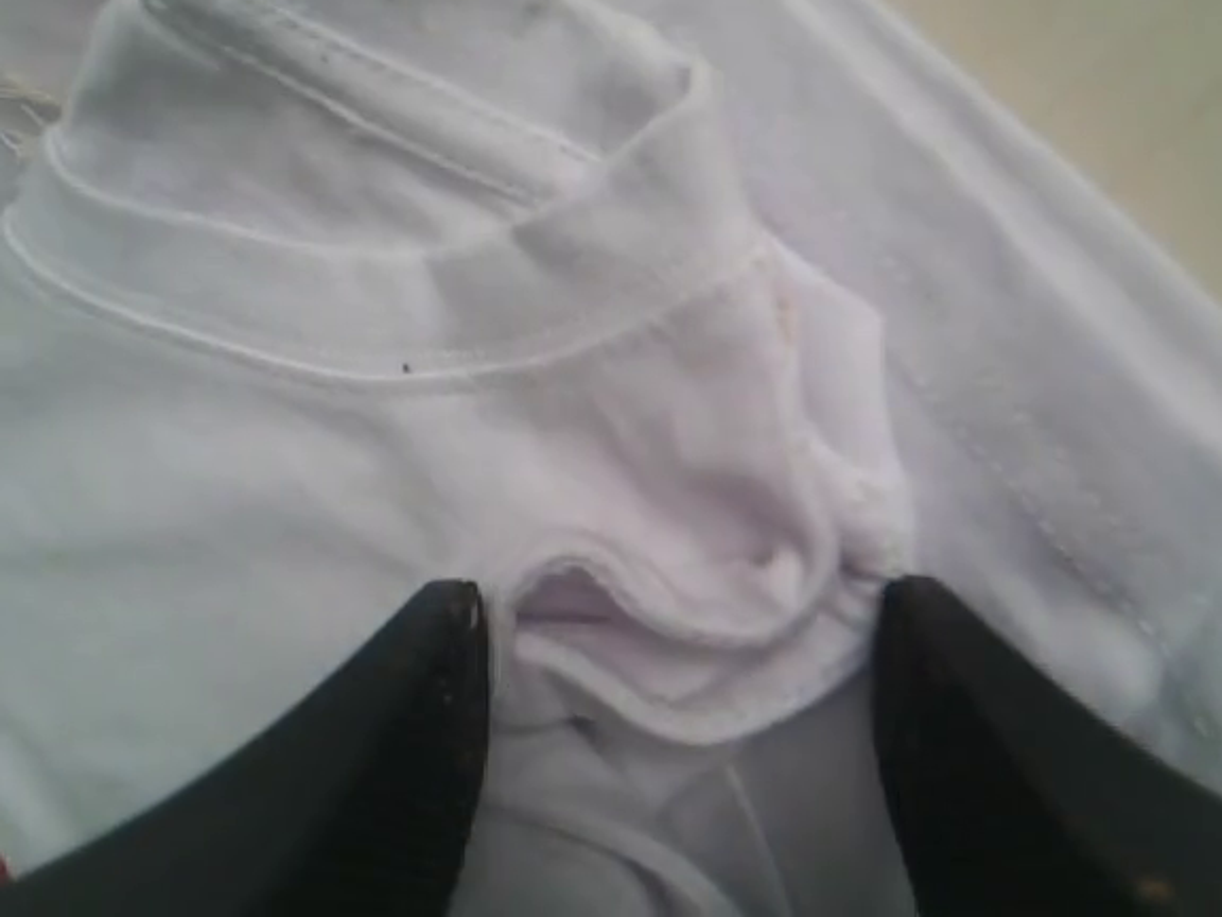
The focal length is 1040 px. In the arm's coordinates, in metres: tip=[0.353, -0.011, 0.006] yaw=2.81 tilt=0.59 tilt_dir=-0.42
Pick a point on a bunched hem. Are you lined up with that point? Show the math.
Bunched hem: pixel (701, 610)
Going straight down, the gripper lands at: (689, 662)
Offset right in the picture ≈ 0.001 m
Offset up in the picture ≈ 0.007 m
Picture right, in the arm's axes = (cos(yaw), sin(yaw)) = (cos(2.81), sin(2.81)) = (-0.946, 0.326)
Picture up, in the arm's axes = (-sin(yaw), cos(yaw)) = (-0.326, -0.946)
Move = offset right · picture right + offset up · picture up = 0.001 · (-0.946, 0.326) + 0.007 · (-0.326, -0.946) = (-0.003, -0.006) m
Goal = tip + move = (0.353, -0.011) + (-0.003, -0.006) = (0.350, -0.017) m
Length of the move = √((-0.003)² + (-0.006)²) = 0.007 m
Lined up (within 0.02 m)? 0.007 < 0.02, so yes
